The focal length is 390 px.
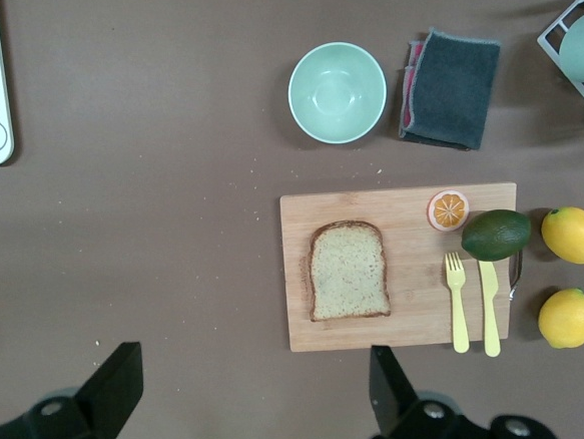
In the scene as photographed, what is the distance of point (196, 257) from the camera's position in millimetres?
570

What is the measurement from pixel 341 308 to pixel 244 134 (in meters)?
0.285

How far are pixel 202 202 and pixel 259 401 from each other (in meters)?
0.331

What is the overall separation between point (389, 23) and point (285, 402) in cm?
57.9

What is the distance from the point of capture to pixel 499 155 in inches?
21.30

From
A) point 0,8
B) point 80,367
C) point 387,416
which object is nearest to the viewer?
point 387,416

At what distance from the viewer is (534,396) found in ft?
2.037

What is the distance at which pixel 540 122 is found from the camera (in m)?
0.532

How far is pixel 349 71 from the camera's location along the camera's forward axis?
1.617ft

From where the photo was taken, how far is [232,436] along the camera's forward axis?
0.635m

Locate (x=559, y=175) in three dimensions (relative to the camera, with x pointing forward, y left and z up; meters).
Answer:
(0.547, -0.377, 0.062)

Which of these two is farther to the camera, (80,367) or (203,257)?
(80,367)

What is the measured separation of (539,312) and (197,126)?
575mm

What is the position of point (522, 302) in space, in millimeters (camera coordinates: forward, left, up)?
(587, -346, -124)

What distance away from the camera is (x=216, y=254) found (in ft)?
1.867

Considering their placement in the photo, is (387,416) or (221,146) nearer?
(387,416)

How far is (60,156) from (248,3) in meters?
0.336

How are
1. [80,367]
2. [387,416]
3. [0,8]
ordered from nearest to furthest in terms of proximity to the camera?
1. [387,416]
2. [0,8]
3. [80,367]

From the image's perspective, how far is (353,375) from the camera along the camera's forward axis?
24.08 inches

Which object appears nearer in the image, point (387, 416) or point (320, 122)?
point (387, 416)

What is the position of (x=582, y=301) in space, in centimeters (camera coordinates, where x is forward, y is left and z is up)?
(54.2, -40.3, -11.3)

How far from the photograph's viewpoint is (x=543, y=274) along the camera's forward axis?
1.894 feet

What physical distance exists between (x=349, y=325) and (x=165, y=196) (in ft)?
1.072
